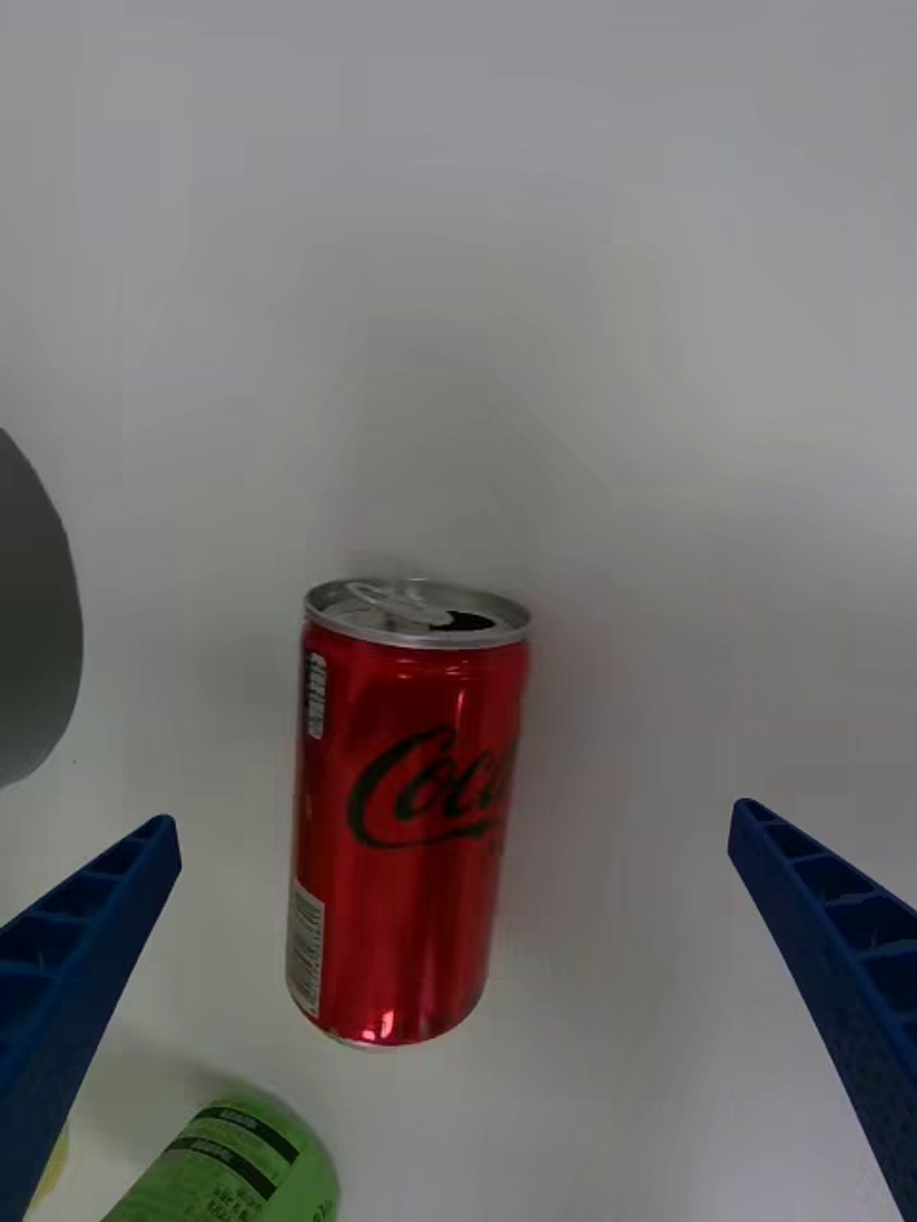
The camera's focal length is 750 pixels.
[INFO] the can near (405, 821) width (cm): 4.9
[INFO] longest side of the can near (405, 821) (cm): 11.2
[INFO] measured depth of the gray bin near (29, 631) (cm): 23.9
